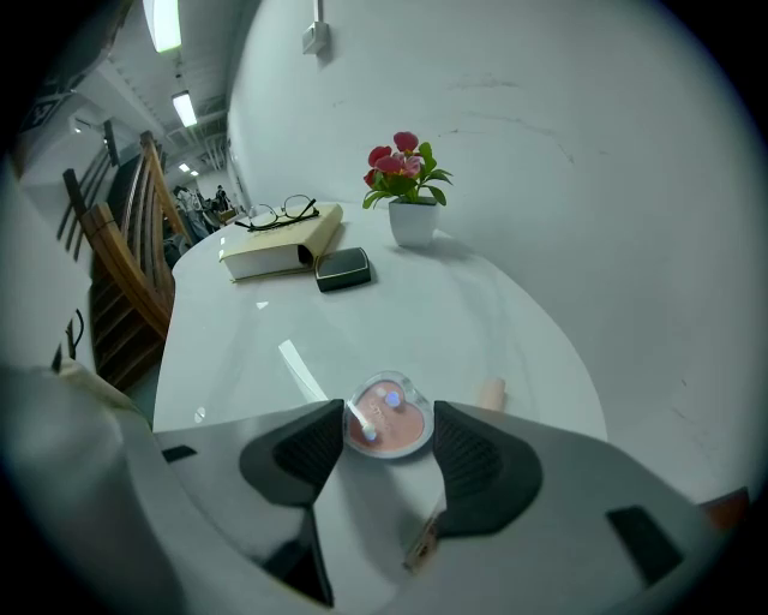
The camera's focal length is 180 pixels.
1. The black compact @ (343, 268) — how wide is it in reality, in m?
0.066 metres
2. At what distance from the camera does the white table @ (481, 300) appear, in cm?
18.8 centimetres
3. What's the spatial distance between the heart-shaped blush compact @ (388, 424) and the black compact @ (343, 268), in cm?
17.1 centimetres
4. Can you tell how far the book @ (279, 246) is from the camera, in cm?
21.7 centimetres
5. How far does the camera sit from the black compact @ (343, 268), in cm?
21.0 centimetres
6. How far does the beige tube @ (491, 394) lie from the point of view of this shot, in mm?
111 millimetres
